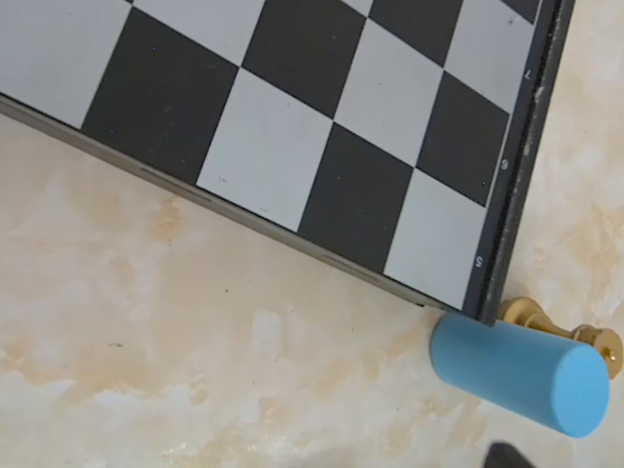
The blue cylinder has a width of 1 inch.
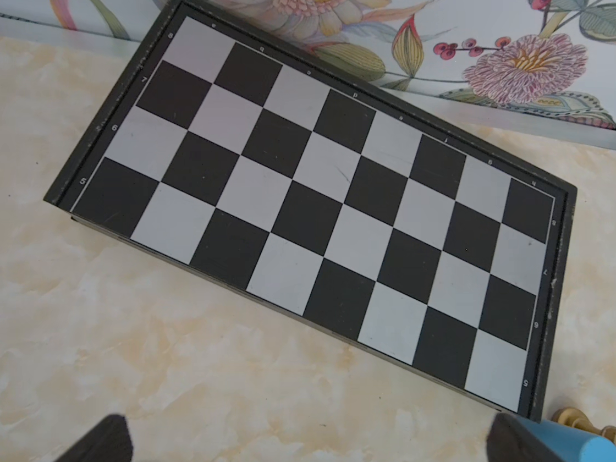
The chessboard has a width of 6 inches.
